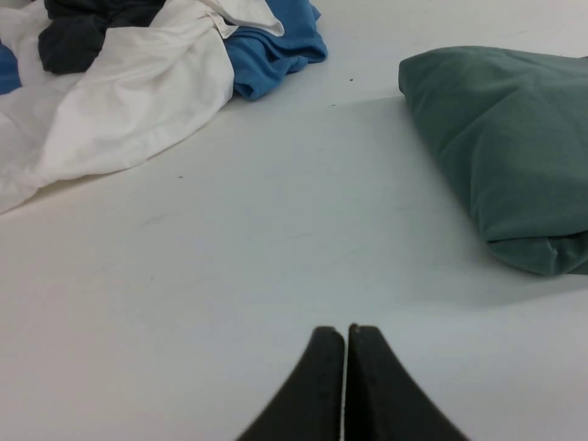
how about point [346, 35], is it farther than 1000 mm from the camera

No.

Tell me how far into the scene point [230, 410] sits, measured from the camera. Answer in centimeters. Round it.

25 cm from the camera.

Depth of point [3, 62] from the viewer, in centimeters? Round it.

I'd estimate 53 cm.

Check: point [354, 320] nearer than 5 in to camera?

No.

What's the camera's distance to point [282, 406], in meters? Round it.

Point [282, 406] sits about 0.08 m away.

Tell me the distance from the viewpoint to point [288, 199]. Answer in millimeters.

Close to 368 mm.

